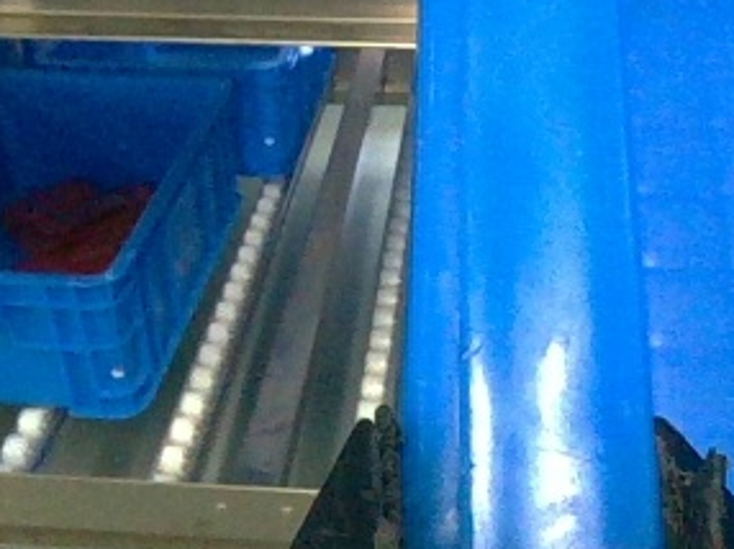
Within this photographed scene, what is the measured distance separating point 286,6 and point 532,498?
50.8 centimetres

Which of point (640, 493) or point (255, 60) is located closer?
point (640, 493)

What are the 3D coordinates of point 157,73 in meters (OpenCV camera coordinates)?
(-0.234, -0.228, 1.175)

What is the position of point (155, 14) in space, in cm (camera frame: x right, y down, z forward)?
(-11.1, -13.8, 54.8)

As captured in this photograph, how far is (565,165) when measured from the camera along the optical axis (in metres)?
0.09

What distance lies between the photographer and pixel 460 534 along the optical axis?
79 mm

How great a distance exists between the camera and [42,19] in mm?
553

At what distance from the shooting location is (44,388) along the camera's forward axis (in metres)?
0.97

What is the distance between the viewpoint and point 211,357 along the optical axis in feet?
3.50

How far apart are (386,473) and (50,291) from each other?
0.86 metres

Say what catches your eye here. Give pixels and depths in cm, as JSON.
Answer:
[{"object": "roller shelf", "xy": [273, 329], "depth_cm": 105.6}, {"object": "small blue box", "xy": [6, 242], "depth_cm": 120.9}]

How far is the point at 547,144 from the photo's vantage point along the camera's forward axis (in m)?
0.09

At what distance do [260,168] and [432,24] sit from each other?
1.17m

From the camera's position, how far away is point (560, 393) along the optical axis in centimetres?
8.2

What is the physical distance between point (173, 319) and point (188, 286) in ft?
0.16

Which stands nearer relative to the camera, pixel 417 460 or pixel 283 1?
pixel 417 460

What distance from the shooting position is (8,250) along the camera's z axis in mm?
1201

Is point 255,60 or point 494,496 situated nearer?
point 494,496
